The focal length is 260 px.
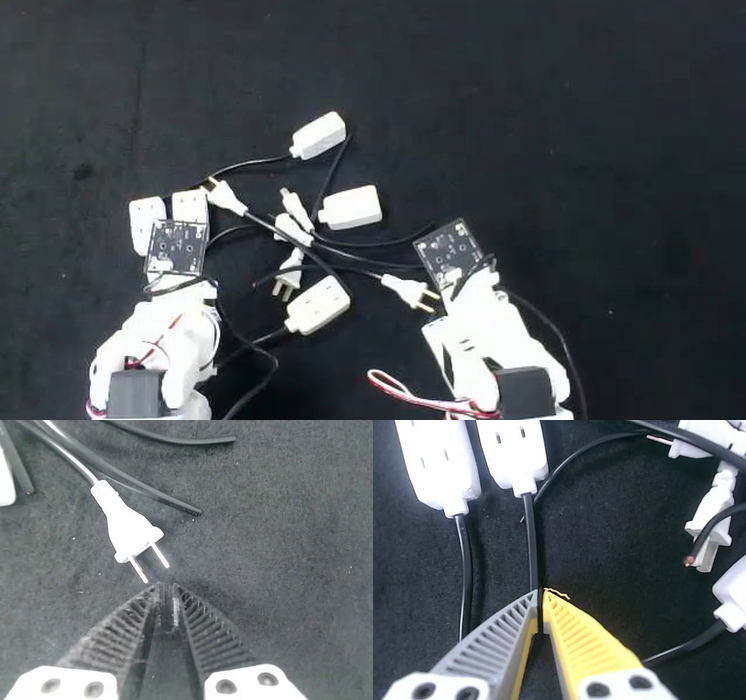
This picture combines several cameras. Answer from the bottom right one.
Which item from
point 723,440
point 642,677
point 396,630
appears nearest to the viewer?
point 642,677

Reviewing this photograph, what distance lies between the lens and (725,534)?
0.120 m

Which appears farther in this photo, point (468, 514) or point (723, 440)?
point (468, 514)

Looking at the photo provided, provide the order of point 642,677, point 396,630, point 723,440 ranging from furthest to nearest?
1. point 396,630
2. point 723,440
3. point 642,677

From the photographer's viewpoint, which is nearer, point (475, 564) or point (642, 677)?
point (642, 677)

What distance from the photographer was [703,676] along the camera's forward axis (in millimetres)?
129

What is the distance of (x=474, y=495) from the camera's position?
0.433 feet

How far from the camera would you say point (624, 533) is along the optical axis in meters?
0.137

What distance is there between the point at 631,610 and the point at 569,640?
51 mm

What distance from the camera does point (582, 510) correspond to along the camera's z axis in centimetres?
13.9

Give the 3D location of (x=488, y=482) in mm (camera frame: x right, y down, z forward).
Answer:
(-35, -40, 143)

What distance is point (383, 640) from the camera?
0.456ft

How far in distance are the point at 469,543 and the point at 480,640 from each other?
0.195 ft

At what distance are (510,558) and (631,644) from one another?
7.5 centimetres

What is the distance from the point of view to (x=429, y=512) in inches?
5.64

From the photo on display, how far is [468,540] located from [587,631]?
7.6cm

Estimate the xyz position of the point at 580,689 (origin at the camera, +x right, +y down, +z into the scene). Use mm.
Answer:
(7, 35, 71)

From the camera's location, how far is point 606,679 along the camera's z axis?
0.241 feet

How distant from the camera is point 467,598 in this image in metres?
0.134

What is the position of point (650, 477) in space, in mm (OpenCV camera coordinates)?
(51, -42, 139)

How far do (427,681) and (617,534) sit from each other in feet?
0.341

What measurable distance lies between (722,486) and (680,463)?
2.5 cm

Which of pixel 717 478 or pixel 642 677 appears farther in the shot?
pixel 717 478
